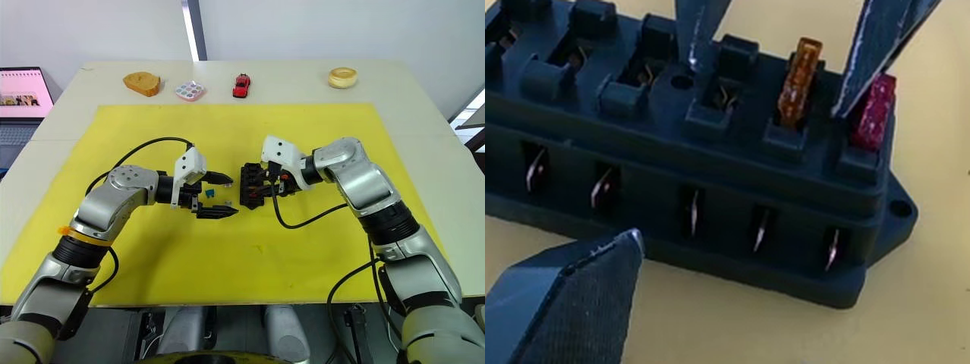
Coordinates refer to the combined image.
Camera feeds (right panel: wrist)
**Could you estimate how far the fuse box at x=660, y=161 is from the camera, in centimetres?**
Estimated at 13.5cm.

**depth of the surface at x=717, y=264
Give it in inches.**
5.6in from the camera.

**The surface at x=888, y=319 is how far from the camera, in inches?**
The depth is 5.5in.

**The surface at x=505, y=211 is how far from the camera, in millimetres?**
Somewhere near 150mm.

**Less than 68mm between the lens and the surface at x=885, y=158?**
no

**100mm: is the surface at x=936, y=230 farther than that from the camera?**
yes

